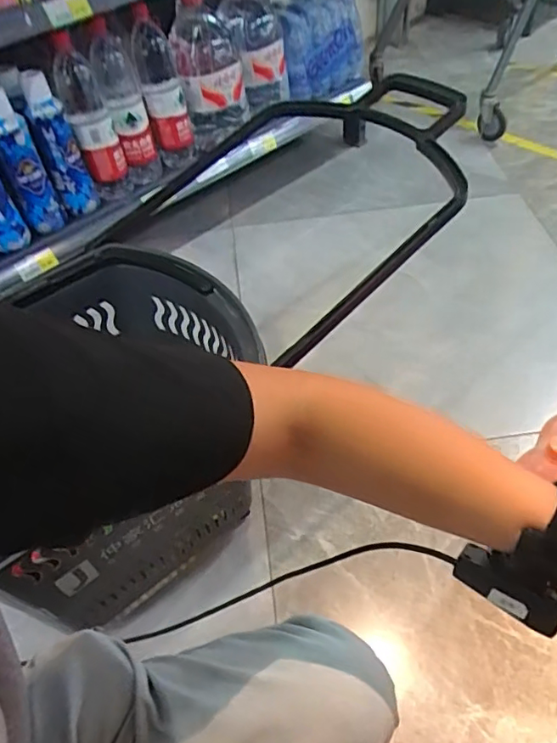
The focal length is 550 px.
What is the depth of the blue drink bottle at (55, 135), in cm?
117.1
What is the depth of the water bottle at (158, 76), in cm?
127.8
